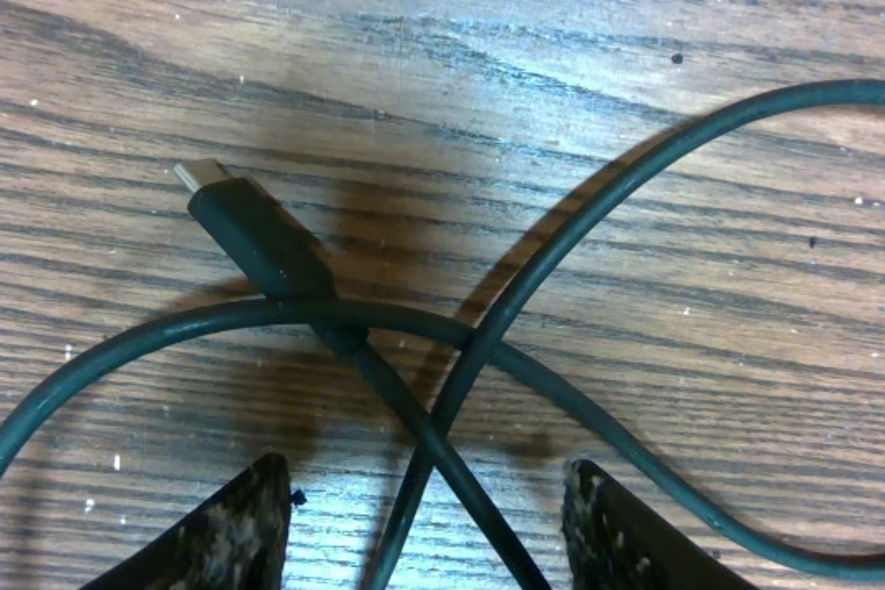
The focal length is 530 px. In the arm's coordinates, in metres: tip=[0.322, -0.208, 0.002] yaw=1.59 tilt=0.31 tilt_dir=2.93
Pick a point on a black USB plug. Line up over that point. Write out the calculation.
Black USB plug: at (236, 210)
Spot straight below the gripper: (425, 469)
Gap right in the image ≈ -0.032 m
Gap up in the image ≈ 0.048 m
Image right, in the arm's axes = (cos(yaw), sin(yaw)) = (cos(1.59), sin(1.59)) = (-0.019, 1.000)
Image up, in the arm's axes = (-sin(yaw), cos(yaw)) = (-1.000, -0.019)
Move = gap right · image right + gap up · image up = -0.032 · (-0.019, 1.000) + 0.048 · (-1.000, -0.019) = (-0.047, -0.033) m
Goal = tip + move = (0.322, -0.208) + (-0.047, -0.033) = (0.275, -0.241) m
Length of the move = √((-0.047)² + (-0.033)²) = 0.057 m
Lined up before the move (within 0.02 m)? 0.057 ≥ 0.02, so no
